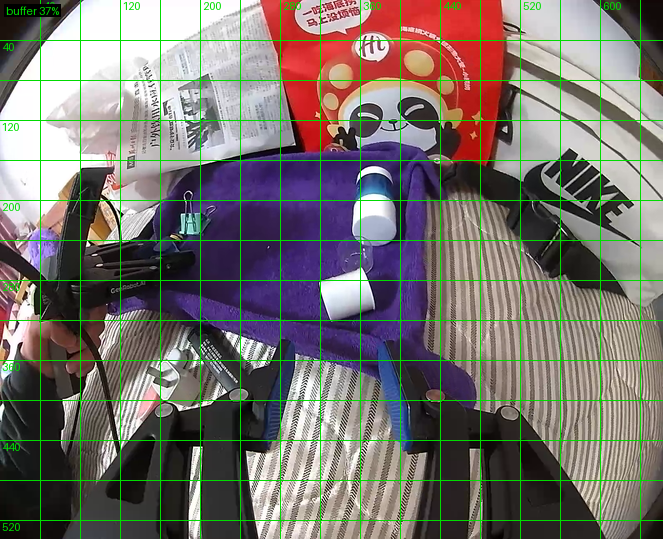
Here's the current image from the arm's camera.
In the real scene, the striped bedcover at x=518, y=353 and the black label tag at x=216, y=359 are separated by 221 mm, point to point.
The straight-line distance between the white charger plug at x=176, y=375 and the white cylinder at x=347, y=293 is 137 mm.
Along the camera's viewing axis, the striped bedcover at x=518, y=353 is 143 mm out.
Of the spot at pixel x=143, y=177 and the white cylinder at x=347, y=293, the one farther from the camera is the spot at pixel x=143, y=177.
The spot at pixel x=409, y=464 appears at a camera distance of 120 mm.
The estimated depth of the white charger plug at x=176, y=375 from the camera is 150 mm.
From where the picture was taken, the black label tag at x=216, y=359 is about 170 mm away.
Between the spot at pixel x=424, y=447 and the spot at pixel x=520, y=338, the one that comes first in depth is the spot at pixel x=424, y=447.
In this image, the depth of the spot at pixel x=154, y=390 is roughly 160 mm.
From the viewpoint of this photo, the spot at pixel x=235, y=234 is 257 mm away.
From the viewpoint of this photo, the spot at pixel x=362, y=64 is 179 mm away.
